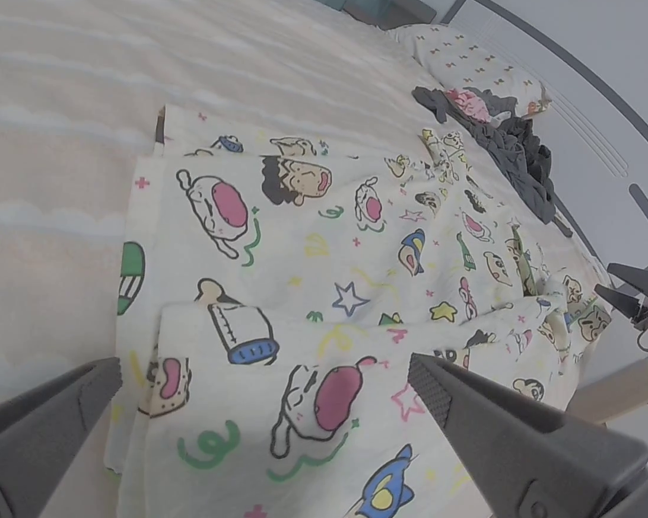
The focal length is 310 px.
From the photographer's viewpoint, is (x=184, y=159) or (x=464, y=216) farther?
(x=464, y=216)

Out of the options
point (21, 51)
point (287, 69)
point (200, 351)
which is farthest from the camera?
point (287, 69)

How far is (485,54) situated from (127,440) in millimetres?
1553

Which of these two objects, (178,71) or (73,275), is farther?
(178,71)

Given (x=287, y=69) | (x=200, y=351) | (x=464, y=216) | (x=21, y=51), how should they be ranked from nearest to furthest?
(x=200, y=351) → (x=21, y=51) → (x=287, y=69) → (x=464, y=216)

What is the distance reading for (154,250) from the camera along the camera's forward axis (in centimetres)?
13.4

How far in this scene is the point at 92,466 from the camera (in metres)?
0.08

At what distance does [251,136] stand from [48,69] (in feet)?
0.58

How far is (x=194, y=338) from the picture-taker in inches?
4.34

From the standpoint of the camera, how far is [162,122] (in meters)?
0.18

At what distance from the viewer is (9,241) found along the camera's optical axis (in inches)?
3.76

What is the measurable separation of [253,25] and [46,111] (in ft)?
1.33

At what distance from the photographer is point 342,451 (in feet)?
0.39

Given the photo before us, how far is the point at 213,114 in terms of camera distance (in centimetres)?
22.4

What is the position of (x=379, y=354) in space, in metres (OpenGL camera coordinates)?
(0.027, -0.046, -0.149)

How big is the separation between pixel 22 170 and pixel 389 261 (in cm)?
24.7

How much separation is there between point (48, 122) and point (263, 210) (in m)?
0.15

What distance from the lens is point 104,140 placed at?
5.97 inches

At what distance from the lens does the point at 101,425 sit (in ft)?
0.30

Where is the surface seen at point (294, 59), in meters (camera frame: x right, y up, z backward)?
(-0.034, 0.294, -0.397)

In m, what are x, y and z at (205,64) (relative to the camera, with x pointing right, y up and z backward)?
(-0.119, 0.202, -0.263)

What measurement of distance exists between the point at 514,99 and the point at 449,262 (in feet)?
3.04

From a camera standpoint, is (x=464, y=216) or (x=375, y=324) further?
(x=464, y=216)
